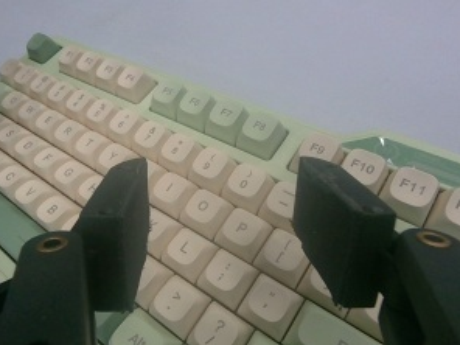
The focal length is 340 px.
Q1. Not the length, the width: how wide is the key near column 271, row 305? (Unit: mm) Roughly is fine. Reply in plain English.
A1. The span of the key near column 271, row 305 from edge to edge is 16 mm.

